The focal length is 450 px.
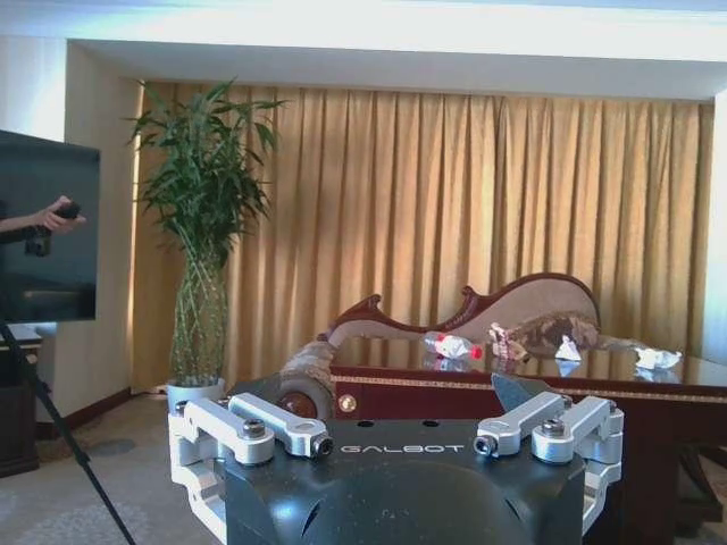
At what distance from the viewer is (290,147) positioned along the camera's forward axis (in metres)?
3.28

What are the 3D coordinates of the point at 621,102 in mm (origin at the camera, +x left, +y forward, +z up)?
(-1878, 3255, 1290)

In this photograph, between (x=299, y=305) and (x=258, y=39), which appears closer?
(x=258, y=39)

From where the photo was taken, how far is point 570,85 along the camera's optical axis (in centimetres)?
288.1

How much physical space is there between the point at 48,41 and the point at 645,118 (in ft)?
12.84

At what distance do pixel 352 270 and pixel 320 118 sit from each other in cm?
113.9

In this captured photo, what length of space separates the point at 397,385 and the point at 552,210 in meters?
2.62

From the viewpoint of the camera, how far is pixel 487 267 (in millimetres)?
3195

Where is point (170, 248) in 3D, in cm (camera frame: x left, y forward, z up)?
(141.0, 323.3, 22.2)

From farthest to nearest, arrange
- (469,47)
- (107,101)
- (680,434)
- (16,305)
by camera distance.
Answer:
(107,101)
(469,47)
(16,305)
(680,434)

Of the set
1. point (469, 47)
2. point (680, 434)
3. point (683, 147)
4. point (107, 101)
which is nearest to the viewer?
point (680, 434)

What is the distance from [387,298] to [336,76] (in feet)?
5.08

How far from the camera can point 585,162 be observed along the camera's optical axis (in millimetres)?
3259

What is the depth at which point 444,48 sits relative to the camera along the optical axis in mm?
2444

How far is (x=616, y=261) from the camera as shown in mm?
3284

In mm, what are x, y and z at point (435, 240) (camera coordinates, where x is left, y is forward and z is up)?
(-513, 3285, 282)

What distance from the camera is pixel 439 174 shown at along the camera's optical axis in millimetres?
3265

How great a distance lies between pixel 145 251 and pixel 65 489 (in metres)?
1.75

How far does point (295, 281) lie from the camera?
3.31m

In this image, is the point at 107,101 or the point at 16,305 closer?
the point at 16,305

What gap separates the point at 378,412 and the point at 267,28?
2.26 meters

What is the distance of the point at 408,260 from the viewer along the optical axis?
3267 millimetres

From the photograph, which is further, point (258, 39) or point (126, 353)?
point (126, 353)
